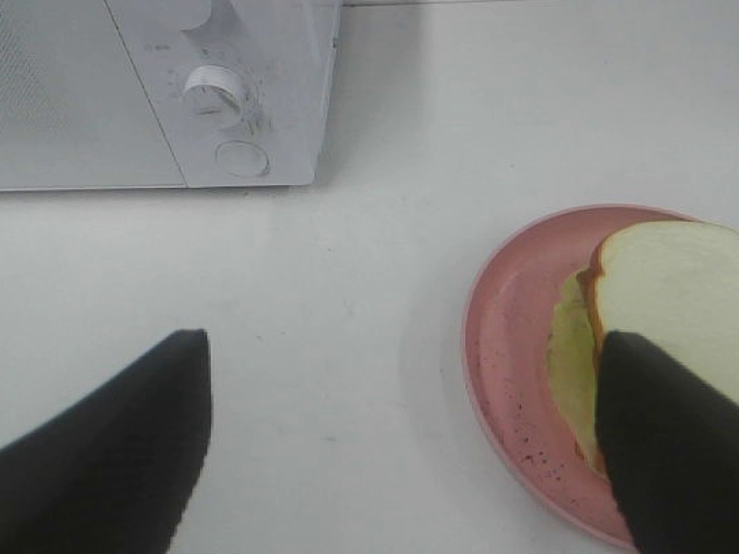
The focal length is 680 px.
**Question:** The sandwich at x=693, y=324 is on the left or the right of the end effector? Reply in plain English.
**Answer:** Easy: right.

**Question:** Looking down the gripper's axis, how far ahead of the tips is the sandwich at x=693, y=324? Reply in plain English.
**Answer:** 21.3 cm from the fingertips.

